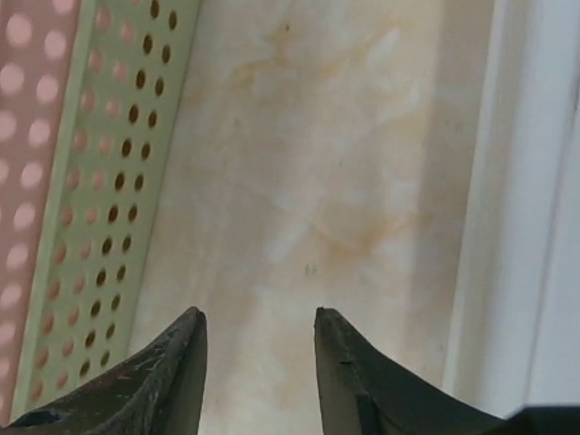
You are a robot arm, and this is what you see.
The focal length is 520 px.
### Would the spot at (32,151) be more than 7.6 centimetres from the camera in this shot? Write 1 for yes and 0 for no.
1

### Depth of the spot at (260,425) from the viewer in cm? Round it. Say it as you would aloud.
twenty-five centimetres

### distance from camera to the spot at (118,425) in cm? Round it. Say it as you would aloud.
seven centimetres

